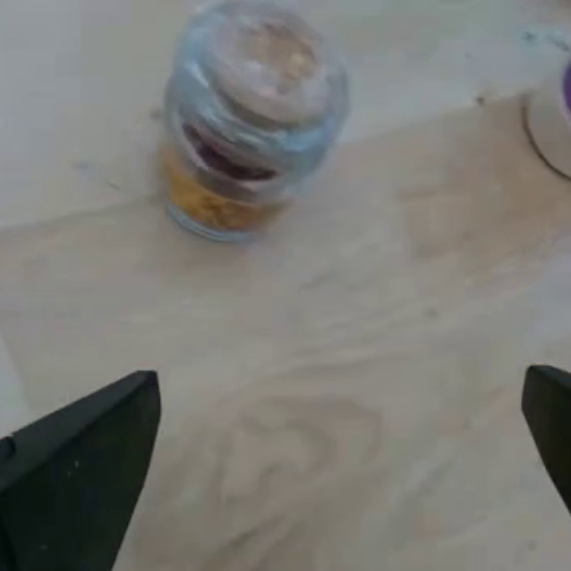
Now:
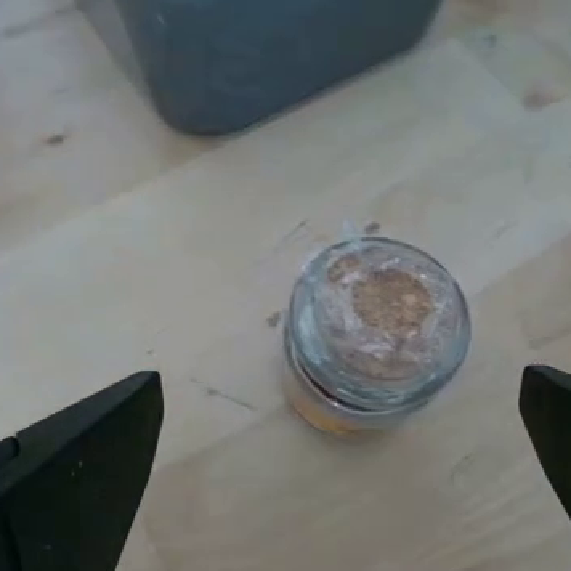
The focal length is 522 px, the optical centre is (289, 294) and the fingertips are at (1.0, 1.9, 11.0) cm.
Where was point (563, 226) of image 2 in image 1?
[444, 105]
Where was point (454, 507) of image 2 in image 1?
[306, 317]
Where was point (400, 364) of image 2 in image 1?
[282, 107]
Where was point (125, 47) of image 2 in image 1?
out of view
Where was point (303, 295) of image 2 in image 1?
[196, 36]
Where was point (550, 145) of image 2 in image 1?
[450, 36]
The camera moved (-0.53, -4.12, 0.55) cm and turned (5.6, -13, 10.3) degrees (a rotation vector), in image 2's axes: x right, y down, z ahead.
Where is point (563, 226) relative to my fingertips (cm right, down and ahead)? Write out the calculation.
Same point in image 1: (444, 105)
Lens distortion: small
Without the rotation = (444, 105) rotated by (-5.6, 13, -10.3) degrees = (540, 110)
Disparity in y = 110 − 226 = -116 px
Pixels from centre = 110 − 294 = -184 px
Depth = (focal length × move down − pixels from centre × move ahead) / disparity = (522 × (-4.12) − (-184) × 0.55) / (-116) = (-2150.64 − (-101.2)) / (-116) = -2049.44 / (-116) = 17.7 cm
Right of the camera = (x − centre x) × depth / focal length = (563 − 289) × 17.7 / 522 = 9.3 cm
Down from the camera = (y − centre y) × depth / focal length = (226 − 294) × 17.7 / 522 = -2.3 cm
From the fingertips = (right, down, depth) − fingertips = (9.3, -2.3, 17.7) − (1.0, 1.9, 11.0) = (8.3, -4.2, 6.7) cm
Between the fingers? no
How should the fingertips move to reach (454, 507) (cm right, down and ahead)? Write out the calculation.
Same point in image 1: (306, 317)
Lens distortion: small
Without the rotation = (306, 317) rotated by (-5.6, 13, -10.3) degrees = (437, 356)
Disparity in y = 356 − 507 = -151 px
Pixels from centre = 356 − 294 = 62 px
Depth = (focal length × move down − pixels from centre × move ahead) / disparity = (522 × (-4.12) − 62 × 0.55) / (-151) = (-2150.64 − 34.1) / (-151) = -2184.74 / (-151) = 14.5 cm
Right of the camera = (x − centre x) × depth / focal length = (454 − 289) × 14.5 / 522 = 4.6 cm
Down from the camera = (y − centre y) × depth / focal length = (507 − 294) × 14.5 / 522 = 5.9 cm
From the fingertips = (right, down, depth) − fingertips = (4.6, 5.9, 14.5) − (1.0, 1.9, 11.0) = (3.6, 4.0, 3.5) cm
Between the fingers? no
